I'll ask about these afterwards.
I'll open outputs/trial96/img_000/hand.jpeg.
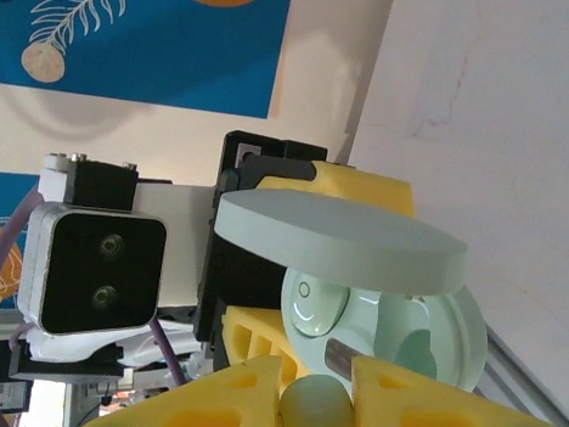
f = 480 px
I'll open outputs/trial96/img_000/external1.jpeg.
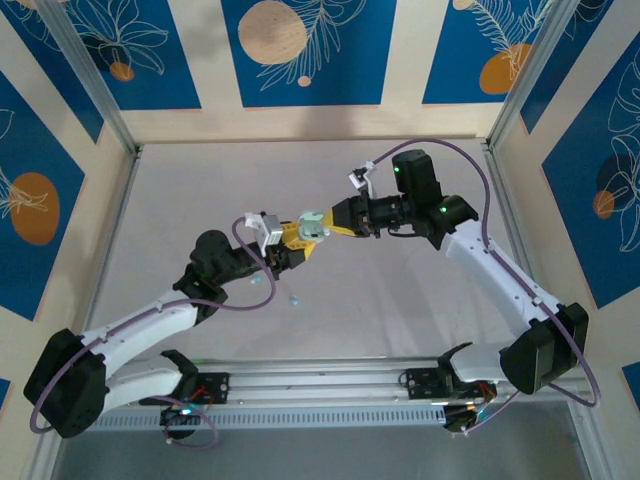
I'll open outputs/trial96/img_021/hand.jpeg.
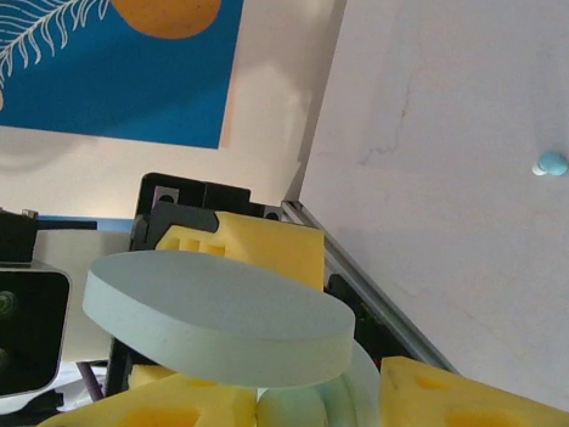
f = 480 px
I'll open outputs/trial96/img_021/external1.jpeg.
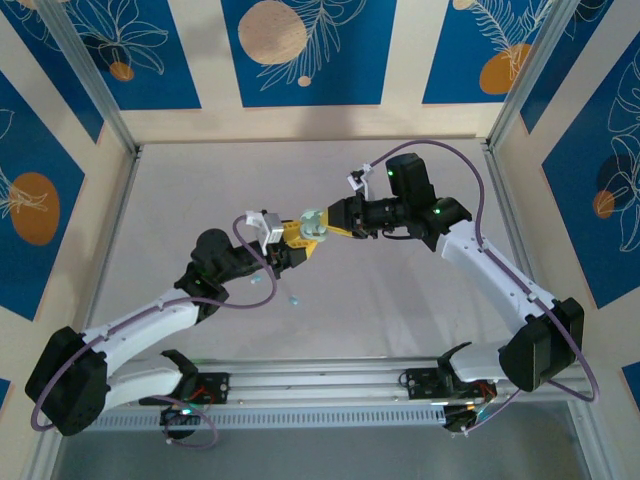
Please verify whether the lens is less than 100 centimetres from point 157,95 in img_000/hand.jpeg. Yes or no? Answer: Yes.
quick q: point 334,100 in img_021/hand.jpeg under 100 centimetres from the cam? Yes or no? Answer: Yes.
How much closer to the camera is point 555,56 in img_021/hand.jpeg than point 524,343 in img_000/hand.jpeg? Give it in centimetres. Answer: 5.7 centimetres.
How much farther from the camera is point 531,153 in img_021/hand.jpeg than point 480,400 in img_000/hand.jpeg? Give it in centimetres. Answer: 29.8 centimetres.
